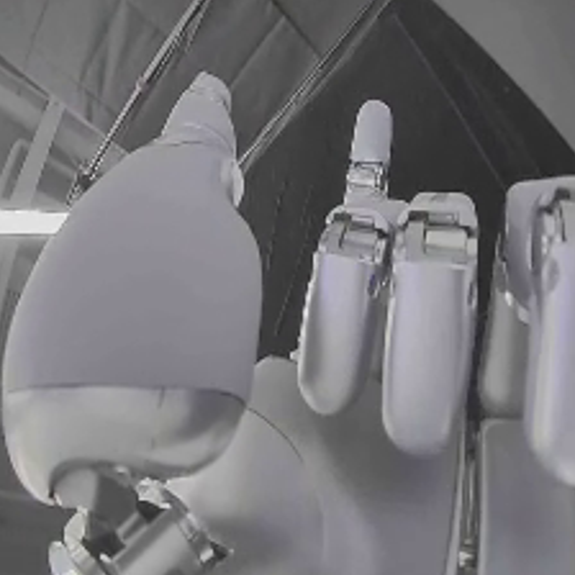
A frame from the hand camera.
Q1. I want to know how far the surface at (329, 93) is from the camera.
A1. about 109.0 cm

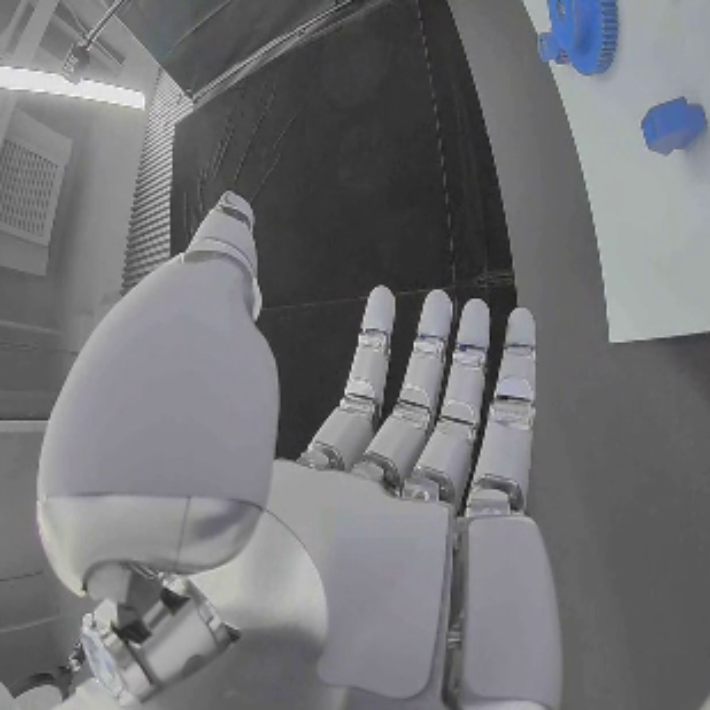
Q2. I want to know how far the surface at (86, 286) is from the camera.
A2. about 179.4 cm

